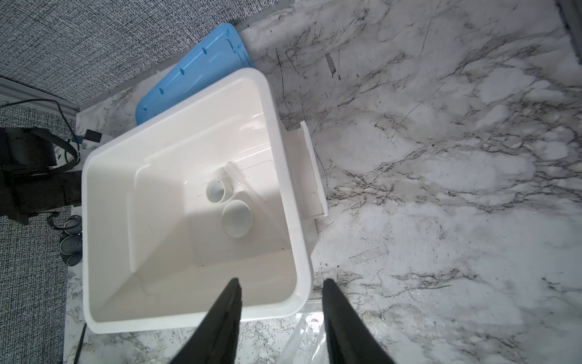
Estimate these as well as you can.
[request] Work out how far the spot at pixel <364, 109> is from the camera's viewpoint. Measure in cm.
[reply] Roughly 33.8 cm.
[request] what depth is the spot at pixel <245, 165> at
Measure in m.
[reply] Maybe 0.412 m.
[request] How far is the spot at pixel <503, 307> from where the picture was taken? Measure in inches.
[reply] Estimated at 9.9 in.
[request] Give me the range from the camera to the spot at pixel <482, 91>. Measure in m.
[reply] 0.282 m.
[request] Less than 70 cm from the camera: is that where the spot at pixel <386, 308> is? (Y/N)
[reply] Y
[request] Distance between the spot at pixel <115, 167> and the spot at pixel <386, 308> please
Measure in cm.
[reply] About 46.3 cm, straight-line.
